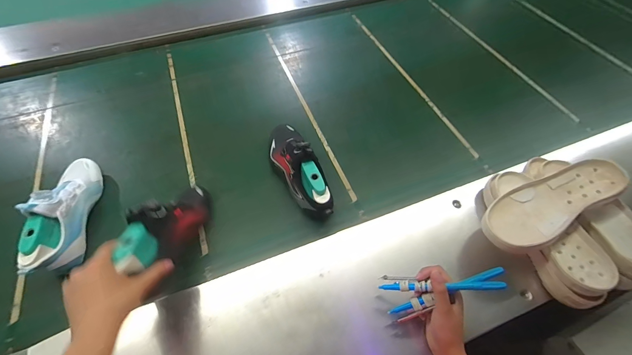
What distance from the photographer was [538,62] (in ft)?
3.637

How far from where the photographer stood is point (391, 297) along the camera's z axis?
0.505 metres

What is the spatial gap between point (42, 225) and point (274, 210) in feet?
1.279

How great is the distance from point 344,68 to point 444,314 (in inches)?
26.64

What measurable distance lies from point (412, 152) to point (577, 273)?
0.381m

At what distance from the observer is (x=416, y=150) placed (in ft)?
2.343

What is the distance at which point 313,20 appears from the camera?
39.51 inches

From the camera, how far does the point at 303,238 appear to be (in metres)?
0.593

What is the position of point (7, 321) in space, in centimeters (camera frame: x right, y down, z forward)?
(-52.0, 24.2, 49.7)

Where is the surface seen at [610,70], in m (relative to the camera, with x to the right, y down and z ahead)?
(0.879, -0.319, 0.857)

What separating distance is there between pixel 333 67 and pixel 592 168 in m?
0.629

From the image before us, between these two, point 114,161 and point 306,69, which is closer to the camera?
point 114,161

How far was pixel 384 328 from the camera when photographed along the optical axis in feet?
1.549

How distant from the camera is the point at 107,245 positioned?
398 mm

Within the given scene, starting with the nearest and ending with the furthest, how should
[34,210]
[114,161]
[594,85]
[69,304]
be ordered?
[69,304]
[34,210]
[114,161]
[594,85]

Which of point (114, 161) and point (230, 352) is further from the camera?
point (114, 161)

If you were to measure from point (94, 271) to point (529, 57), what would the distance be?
149.2 cm

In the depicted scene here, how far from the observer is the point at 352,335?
1.475 ft

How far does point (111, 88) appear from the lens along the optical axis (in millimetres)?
823

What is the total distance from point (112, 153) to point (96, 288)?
43.9cm

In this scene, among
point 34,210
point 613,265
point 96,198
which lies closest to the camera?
point 613,265

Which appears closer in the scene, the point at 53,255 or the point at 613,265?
the point at 613,265

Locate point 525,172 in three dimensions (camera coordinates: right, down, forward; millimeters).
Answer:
(419, -10, 577)
